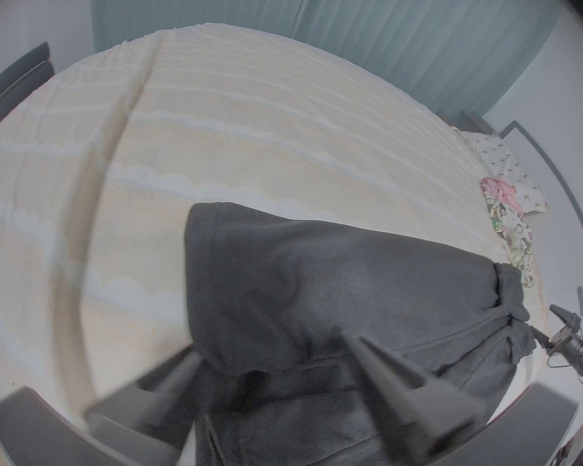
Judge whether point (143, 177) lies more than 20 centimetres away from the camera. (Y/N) N
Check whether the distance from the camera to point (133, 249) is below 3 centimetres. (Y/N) N
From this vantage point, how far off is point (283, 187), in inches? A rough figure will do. Roughly 5 inches
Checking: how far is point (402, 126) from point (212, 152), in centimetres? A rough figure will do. Roughly 43 centimetres
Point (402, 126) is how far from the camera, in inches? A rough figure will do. Roughly 14 inches
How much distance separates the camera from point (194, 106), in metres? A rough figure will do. Roughly 0.16 metres
